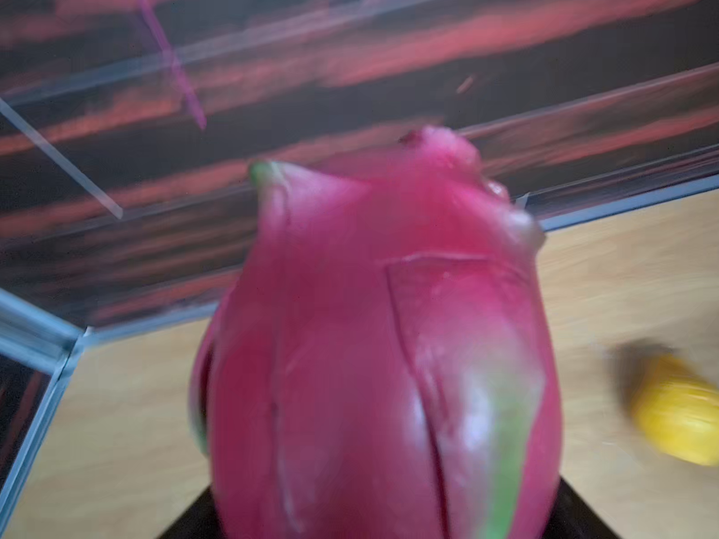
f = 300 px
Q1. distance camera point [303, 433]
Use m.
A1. ~0.049 m

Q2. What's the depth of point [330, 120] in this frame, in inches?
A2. ~10.4 in

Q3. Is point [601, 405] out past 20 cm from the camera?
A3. yes

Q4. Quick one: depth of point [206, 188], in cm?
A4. ~30.0 cm

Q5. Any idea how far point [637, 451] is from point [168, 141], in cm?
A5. ~46.8 cm

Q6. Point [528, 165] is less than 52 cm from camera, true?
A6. yes

